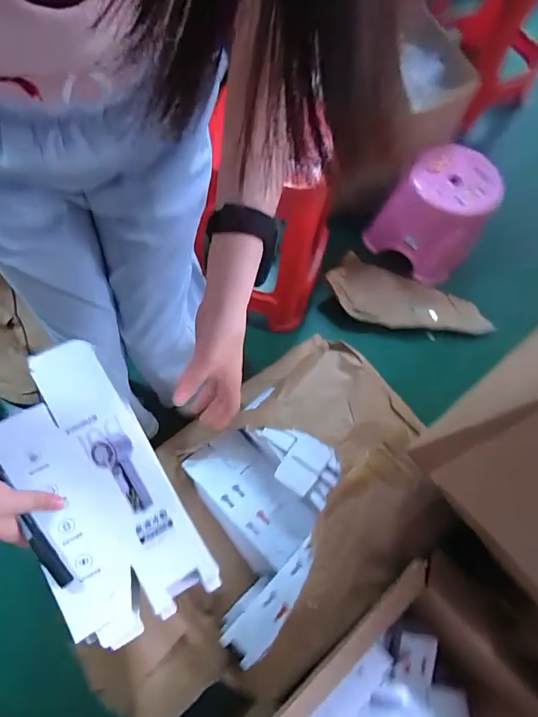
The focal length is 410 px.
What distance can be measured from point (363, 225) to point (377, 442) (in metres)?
0.793

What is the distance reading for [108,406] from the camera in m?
0.431

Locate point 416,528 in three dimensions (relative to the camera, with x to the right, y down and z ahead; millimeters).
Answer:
(269, 317, 766)

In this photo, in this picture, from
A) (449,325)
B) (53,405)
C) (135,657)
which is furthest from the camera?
(449,325)

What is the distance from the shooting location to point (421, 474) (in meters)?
0.796

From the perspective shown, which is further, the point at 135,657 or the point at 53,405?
the point at 135,657

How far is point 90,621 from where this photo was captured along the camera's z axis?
12.89 inches

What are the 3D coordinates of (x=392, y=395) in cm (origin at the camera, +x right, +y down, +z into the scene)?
(24.2, 8.1, 85.7)

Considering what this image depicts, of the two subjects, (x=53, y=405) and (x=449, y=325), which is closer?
(x=53, y=405)

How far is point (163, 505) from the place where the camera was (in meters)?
0.393

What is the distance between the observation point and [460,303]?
50.88 inches

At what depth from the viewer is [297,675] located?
663 mm

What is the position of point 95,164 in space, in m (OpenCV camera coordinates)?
(-0.176, -0.192, 0.426)

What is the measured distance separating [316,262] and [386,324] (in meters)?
0.270

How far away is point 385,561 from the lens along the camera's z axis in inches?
29.47

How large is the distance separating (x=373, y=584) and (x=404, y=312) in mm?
785

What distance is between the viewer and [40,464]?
0.387m

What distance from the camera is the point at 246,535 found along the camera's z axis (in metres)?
0.763

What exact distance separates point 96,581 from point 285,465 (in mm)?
456

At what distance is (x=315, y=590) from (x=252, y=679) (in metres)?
0.196

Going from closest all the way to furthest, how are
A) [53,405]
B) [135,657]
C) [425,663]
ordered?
1. [53,405]
2. [135,657]
3. [425,663]

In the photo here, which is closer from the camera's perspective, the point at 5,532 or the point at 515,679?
the point at 5,532

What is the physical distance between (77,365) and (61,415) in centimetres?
5.8
